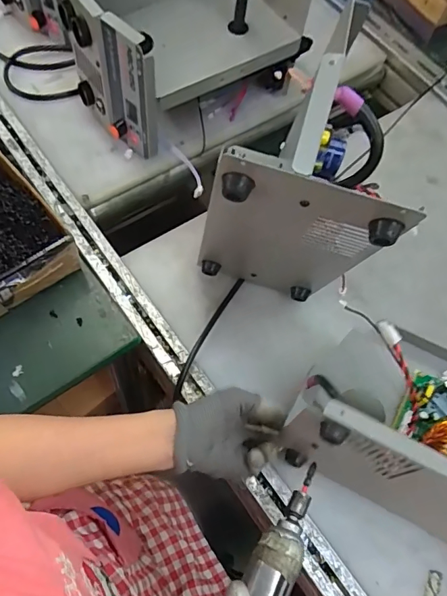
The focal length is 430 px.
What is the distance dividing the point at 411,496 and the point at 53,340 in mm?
455

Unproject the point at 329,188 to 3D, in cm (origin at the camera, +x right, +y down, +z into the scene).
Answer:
(7.2, -6.8, 34.7)

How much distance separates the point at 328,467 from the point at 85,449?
27.7 centimetres

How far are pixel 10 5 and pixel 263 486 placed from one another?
0.852m

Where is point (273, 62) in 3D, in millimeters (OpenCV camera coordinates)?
(60, -308, 717)

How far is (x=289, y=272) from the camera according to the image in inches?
22.06

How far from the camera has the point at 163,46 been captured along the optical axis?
0.670m

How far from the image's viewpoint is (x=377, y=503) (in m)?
0.471

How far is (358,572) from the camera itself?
42.8 centimetres

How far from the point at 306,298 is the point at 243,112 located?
0.358 m

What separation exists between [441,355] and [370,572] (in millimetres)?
251

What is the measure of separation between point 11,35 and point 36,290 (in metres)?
0.502

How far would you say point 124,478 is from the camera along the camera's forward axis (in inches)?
24.00

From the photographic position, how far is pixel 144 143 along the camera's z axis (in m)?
0.675

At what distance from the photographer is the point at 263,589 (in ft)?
1.051

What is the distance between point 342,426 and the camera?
0.360 m

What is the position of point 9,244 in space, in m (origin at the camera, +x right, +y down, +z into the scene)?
(-0.263, -0.054, 0.530)

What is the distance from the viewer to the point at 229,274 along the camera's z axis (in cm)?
59.8
